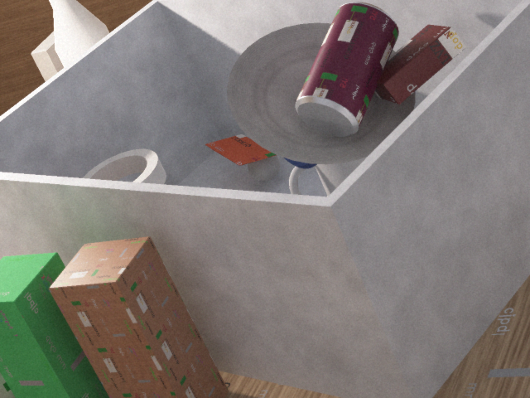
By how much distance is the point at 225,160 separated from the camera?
170.7 cm

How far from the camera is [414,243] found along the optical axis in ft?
3.636

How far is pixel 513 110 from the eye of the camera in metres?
1.203

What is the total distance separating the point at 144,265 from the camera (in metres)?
1.169

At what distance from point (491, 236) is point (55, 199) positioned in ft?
1.410

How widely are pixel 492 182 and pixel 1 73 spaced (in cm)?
393.1

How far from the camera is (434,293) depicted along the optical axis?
1.132 meters

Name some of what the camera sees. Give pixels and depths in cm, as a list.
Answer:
- card (240, 149): 160.0 cm
- box (417, 62): 125.3 cm

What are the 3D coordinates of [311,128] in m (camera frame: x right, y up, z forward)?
(0.047, 0.071, 1.302)

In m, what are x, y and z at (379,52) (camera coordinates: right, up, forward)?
(0.112, 0.142, 1.271)

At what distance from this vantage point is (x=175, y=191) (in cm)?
116.2

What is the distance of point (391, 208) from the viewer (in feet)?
3.554

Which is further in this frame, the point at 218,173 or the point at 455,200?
the point at 218,173

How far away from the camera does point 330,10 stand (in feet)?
4.833

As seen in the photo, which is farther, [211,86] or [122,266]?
[211,86]

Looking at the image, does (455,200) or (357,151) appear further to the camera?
(357,151)

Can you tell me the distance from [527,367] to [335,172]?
370mm

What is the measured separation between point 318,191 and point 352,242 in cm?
48.6
